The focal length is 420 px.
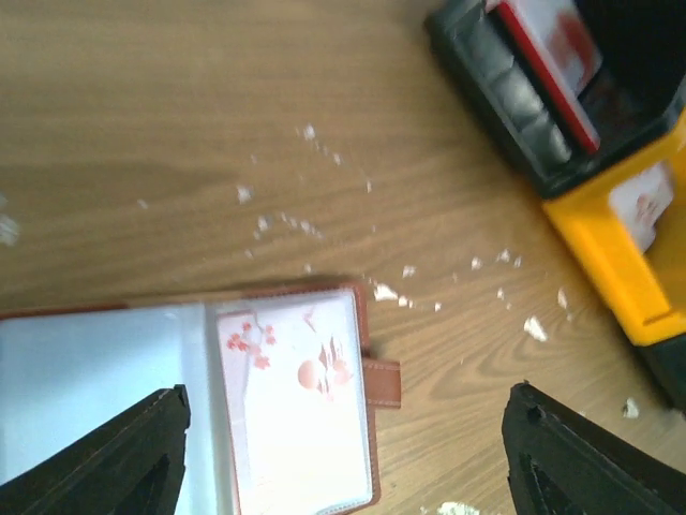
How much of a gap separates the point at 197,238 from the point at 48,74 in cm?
7.8

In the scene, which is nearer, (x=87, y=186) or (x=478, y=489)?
(x=87, y=186)

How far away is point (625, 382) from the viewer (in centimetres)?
30.6

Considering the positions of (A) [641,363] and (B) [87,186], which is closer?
(B) [87,186]

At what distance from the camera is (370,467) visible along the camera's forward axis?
0.185 m

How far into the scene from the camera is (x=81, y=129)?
6.11 inches

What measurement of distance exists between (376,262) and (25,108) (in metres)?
0.155

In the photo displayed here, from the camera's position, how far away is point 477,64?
0.212 m

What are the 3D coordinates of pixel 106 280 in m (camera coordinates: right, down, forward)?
(-0.087, 0.007, 0.155)

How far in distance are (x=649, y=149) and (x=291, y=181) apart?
18.0 cm

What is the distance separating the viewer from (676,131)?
0.205 meters

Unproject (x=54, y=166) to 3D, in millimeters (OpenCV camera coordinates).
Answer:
(-104, -34, 150)

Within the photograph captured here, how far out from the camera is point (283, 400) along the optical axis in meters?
0.171

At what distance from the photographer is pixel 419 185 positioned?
229 millimetres

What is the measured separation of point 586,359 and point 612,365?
0.031 metres

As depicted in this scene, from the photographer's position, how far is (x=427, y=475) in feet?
0.705

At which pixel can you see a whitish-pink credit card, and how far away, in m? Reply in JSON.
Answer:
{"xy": [295, 397], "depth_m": 0.173}

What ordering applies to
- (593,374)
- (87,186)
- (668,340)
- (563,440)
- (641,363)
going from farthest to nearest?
(641,363) → (593,374) → (668,340) → (87,186) → (563,440)
